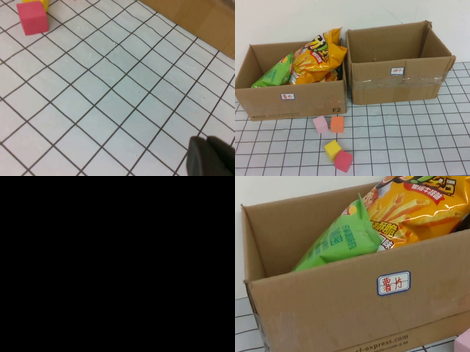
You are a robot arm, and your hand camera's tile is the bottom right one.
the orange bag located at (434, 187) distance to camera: 47.4 centimetres.
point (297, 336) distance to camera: 38.8 centimetres.
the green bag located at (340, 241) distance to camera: 39.7 centimetres.
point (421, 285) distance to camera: 40.3 centimetres.
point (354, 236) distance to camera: 39.8 centimetres.
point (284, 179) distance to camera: 54.2 centimetres.
